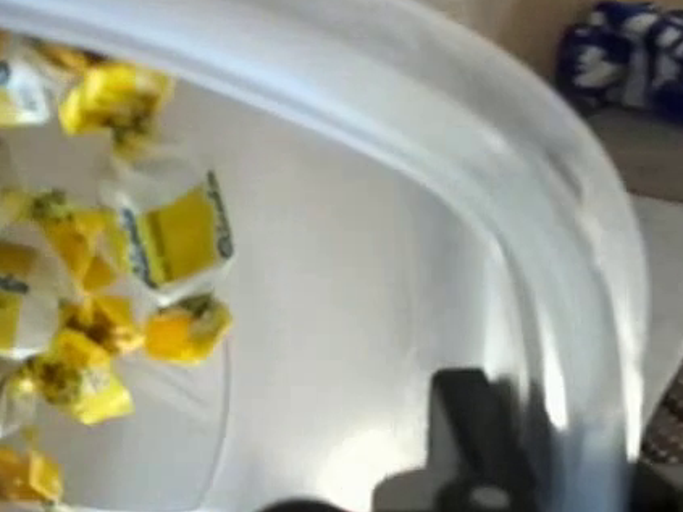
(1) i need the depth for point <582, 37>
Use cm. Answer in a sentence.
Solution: Seen from the camera, point <582, 37> lies at a depth of 218.2 centimetres.
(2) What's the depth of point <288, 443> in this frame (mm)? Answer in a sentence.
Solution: Measured from the camera, point <288, 443> is 219 millimetres away.
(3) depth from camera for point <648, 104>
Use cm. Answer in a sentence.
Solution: Point <648, 104> lies at roughly 205.1 centimetres from the camera.
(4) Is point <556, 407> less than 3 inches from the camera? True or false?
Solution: false
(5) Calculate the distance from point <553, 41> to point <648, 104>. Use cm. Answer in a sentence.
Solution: The direct distance between point <553, 41> and point <648, 104> works out to 28.4 centimetres.
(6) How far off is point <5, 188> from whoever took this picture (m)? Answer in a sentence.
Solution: In this image, the depth of point <5, 188> is roughly 0.184 metres.
